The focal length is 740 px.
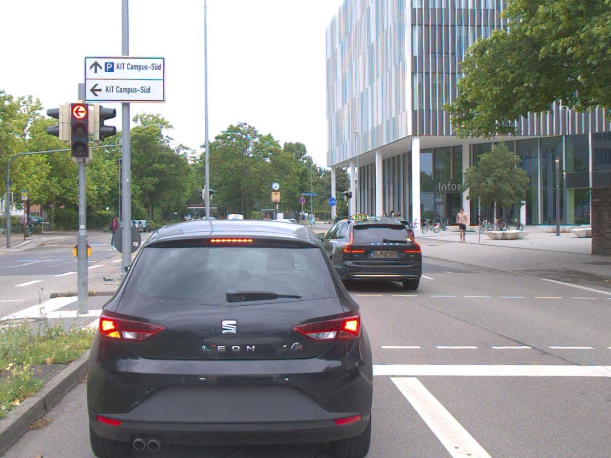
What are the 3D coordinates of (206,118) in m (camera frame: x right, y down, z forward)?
(-5.62, -6.01, 42.07)

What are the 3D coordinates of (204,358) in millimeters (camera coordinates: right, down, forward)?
(-542, 666, 4001)

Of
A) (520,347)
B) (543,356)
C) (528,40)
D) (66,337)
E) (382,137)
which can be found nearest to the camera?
(66,337)

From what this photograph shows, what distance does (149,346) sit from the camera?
4.04 metres

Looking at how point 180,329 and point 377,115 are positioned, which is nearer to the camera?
point 180,329

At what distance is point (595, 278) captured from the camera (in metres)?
19.8

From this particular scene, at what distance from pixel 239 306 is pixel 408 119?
6401 centimetres

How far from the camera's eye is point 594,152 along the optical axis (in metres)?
66.6

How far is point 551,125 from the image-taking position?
6857 cm

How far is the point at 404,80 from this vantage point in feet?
221

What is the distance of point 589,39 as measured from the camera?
17.7 m

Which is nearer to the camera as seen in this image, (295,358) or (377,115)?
(295,358)

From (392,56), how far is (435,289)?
5841cm

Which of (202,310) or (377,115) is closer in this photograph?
(202,310)

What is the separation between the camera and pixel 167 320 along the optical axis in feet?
13.0

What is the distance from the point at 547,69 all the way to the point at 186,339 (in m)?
20.9

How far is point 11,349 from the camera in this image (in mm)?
7039

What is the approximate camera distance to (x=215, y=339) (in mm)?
3973

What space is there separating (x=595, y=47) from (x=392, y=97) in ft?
180

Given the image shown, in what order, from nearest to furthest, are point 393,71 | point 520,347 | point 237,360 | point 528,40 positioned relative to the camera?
point 237,360 → point 520,347 → point 528,40 → point 393,71

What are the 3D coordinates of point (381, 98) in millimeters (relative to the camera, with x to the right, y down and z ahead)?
(7742, -12732, 76212)

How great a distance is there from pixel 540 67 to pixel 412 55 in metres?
44.2

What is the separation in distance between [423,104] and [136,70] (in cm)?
5329
